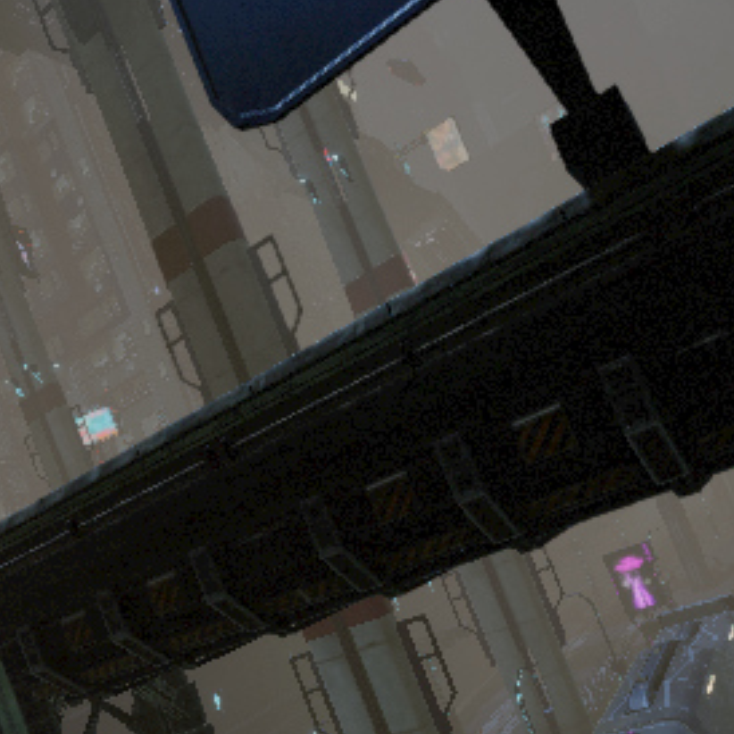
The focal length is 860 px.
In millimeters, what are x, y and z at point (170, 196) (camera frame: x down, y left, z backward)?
(-3718, 4609, -20430)

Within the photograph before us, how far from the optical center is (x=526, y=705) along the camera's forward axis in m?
27.2

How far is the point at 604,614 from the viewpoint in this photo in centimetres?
6232

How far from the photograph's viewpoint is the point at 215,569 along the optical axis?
7752 mm

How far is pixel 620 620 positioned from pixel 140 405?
35.7 m

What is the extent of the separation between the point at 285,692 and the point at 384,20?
35.3m

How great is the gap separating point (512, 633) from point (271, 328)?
46.1ft

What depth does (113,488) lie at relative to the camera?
8.46m

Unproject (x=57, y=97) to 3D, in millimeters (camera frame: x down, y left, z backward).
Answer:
(-17820, 21470, -61386)

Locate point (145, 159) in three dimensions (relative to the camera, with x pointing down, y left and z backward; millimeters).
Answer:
(-4646, 5259, -20897)

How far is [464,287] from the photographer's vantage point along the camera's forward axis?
667 centimetres

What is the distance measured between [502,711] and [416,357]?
42.0 meters

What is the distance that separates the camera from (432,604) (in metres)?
52.9

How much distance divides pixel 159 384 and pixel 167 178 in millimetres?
38511

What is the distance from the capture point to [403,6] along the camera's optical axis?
468 centimetres

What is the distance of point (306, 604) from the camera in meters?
8.07

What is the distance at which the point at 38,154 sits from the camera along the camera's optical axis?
62194mm

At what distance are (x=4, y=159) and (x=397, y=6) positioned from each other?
63624mm
